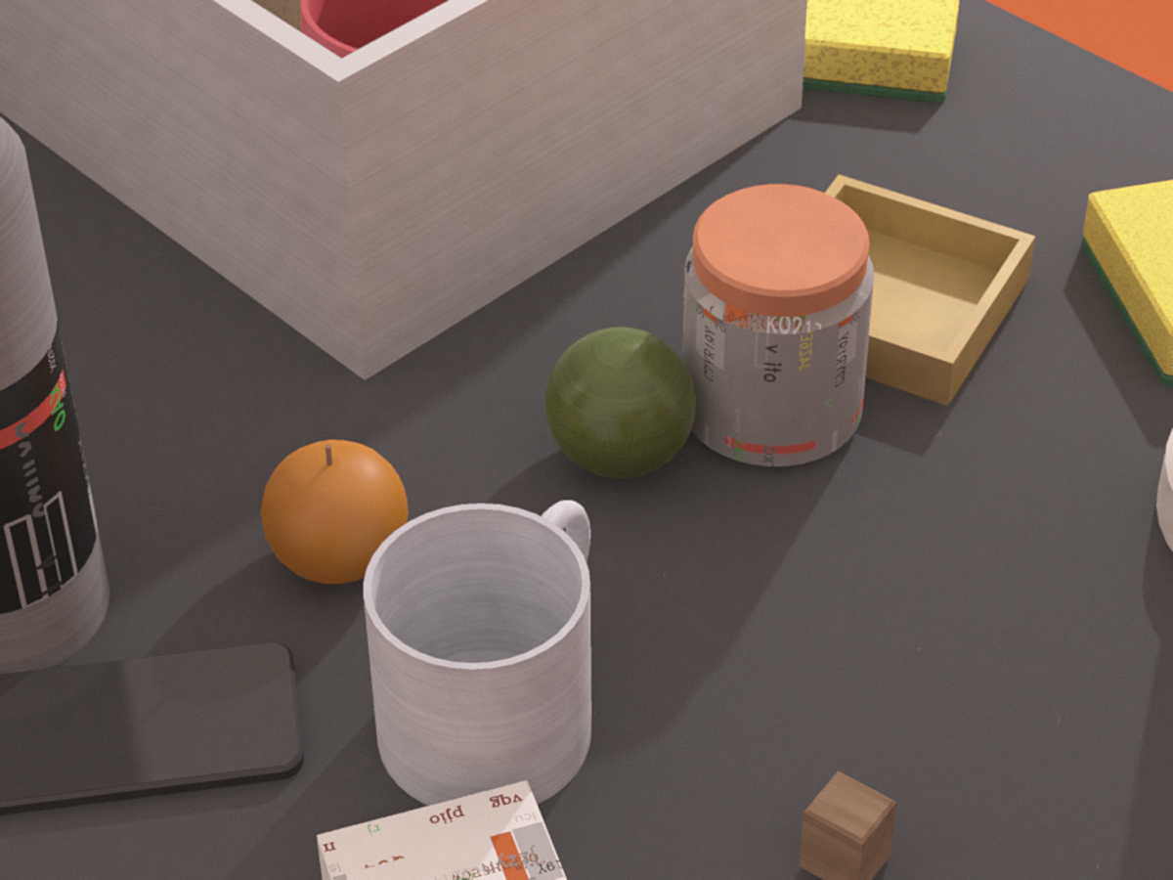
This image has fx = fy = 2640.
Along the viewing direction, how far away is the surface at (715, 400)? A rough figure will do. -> 1.17 m
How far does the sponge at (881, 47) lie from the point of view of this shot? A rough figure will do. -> 1.37 m
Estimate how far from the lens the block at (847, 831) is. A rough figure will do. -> 0.99 m
